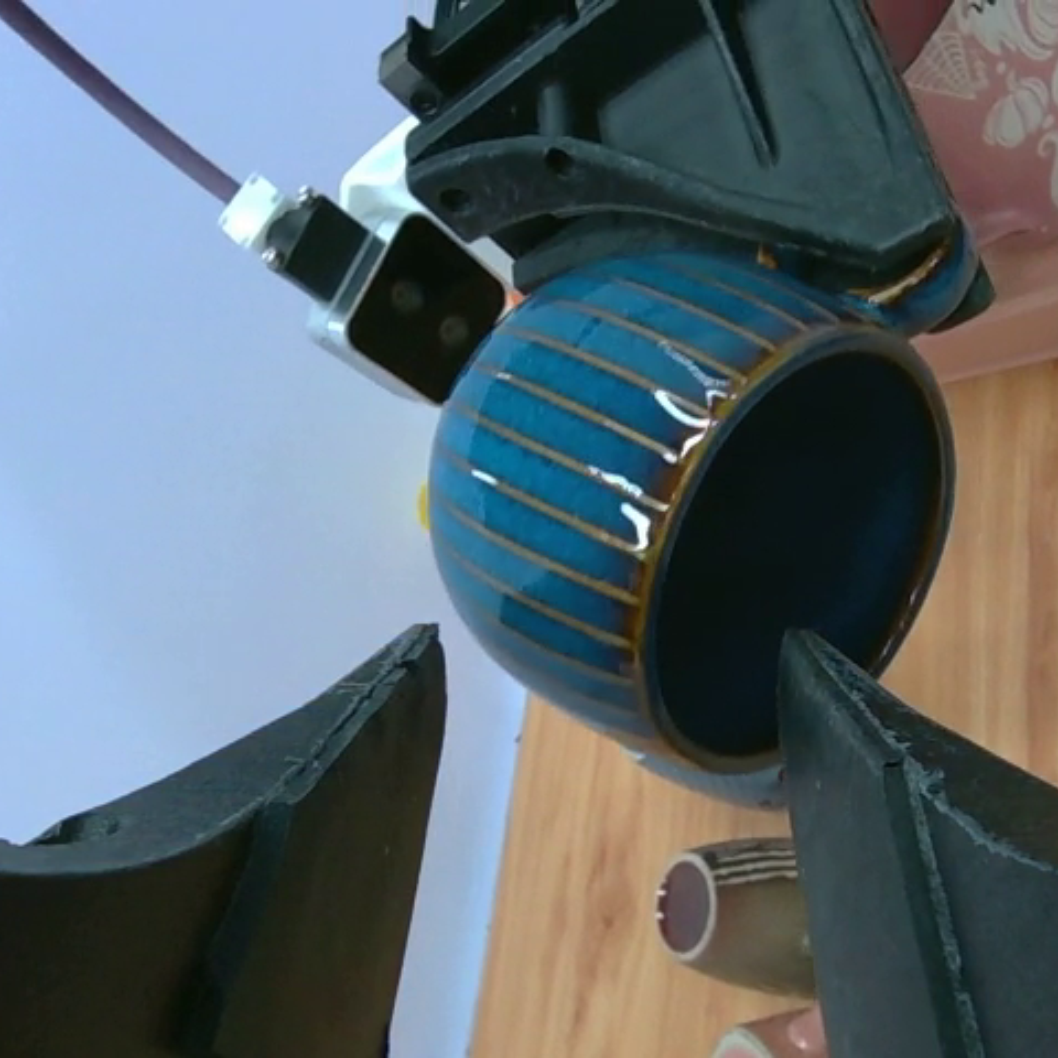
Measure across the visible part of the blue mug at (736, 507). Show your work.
True span ~ 9.0 cm
Opposite edges: (430, 467), (943, 535)
Apparent span = sqrt((943 - 430)**2 + (535 - 467)**2) = 517 px
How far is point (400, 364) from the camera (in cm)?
26.0
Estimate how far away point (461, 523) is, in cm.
14.2
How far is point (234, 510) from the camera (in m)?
0.663
